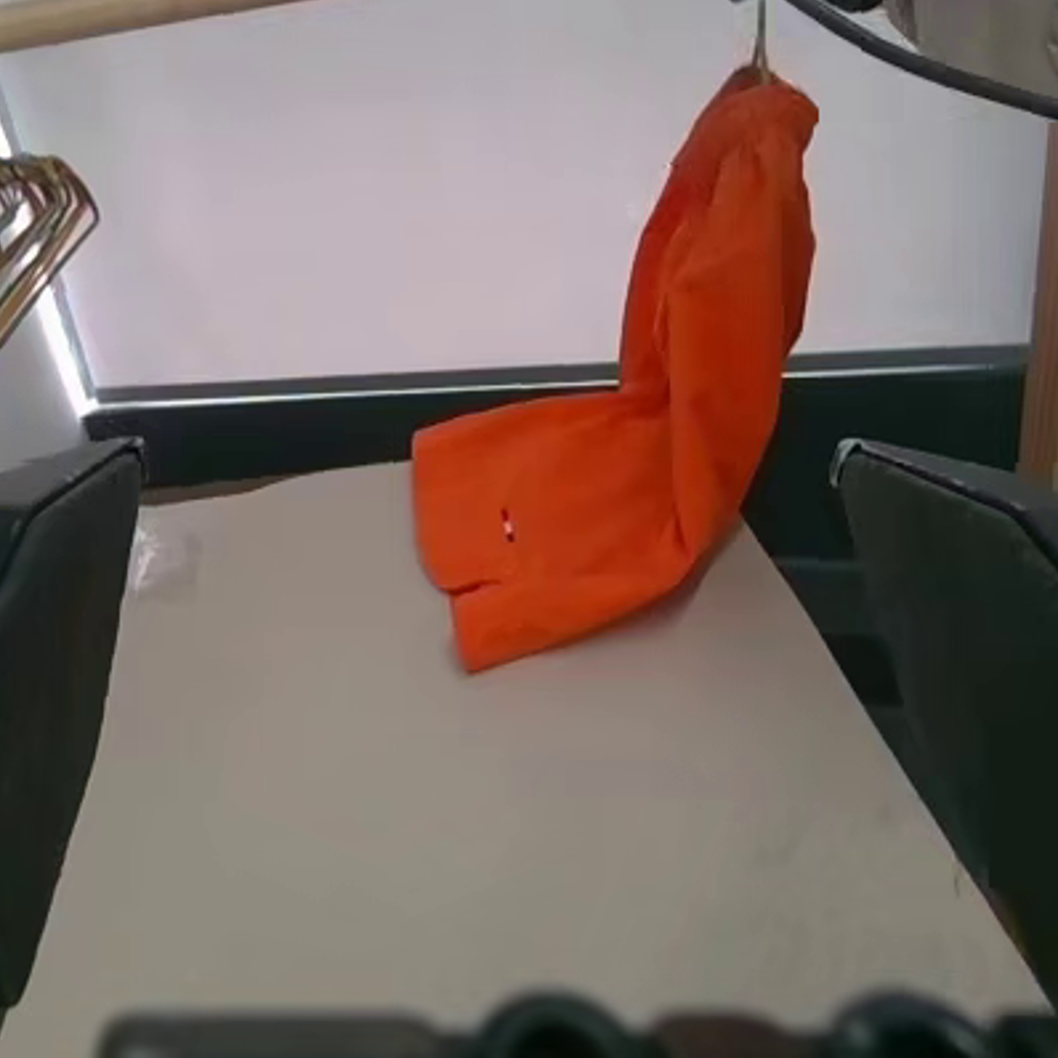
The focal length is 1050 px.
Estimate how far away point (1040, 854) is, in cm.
7.3
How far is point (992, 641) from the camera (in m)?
0.079
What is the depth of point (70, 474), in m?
0.089
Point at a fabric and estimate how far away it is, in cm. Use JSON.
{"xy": [567, 511], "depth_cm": 62.3}
